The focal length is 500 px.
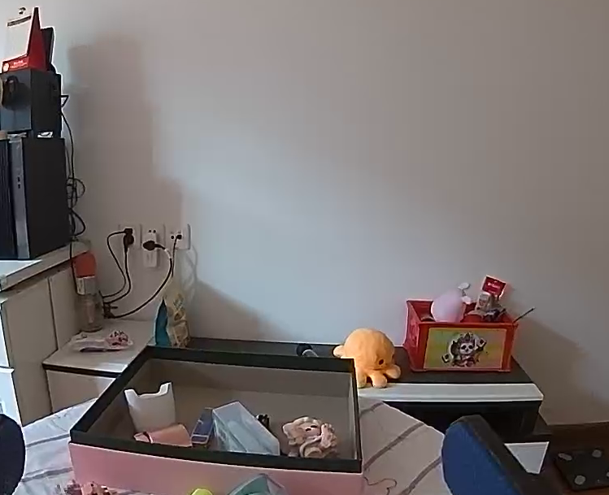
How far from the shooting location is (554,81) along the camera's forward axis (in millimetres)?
1534

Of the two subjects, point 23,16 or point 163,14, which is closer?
point 23,16

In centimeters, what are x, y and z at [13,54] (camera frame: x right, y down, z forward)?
(-88.8, -62.9, 130.1)

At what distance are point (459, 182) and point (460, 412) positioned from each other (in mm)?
730

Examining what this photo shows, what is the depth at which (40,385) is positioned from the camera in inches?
51.27

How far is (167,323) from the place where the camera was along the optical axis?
58.83 inches

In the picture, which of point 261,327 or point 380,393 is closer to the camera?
point 380,393

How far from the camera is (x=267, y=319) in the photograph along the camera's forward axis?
66.06 inches

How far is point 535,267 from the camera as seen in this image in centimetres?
163.1

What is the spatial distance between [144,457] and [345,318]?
4.218 feet

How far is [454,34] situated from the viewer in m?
1.525

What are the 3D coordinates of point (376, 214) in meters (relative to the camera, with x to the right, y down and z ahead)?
(0.236, -0.106, 1.618)

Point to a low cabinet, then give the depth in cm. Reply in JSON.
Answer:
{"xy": [451, 388], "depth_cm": 136.4}

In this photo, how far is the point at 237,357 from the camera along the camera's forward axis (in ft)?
2.124

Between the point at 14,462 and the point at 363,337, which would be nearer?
the point at 14,462

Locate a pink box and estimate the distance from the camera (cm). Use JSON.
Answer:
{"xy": [216, 472], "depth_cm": 41.5}

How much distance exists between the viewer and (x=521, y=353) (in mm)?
1678

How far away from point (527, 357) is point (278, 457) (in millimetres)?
1535

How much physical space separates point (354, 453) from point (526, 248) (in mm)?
1387
